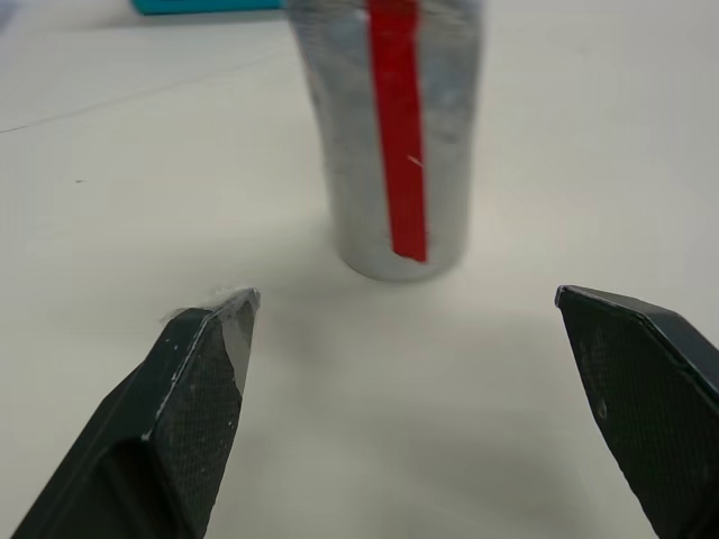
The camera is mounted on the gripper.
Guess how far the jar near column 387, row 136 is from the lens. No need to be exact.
11 centimetres.
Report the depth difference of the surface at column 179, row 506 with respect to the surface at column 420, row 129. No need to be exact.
Roughly -5 centimetres.
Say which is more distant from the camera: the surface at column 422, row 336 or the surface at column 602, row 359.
Looks like the surface at column 422, row 336.
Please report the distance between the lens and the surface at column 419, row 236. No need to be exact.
Close to 14 centimetres.
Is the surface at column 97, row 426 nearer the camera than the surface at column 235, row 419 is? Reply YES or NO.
YES
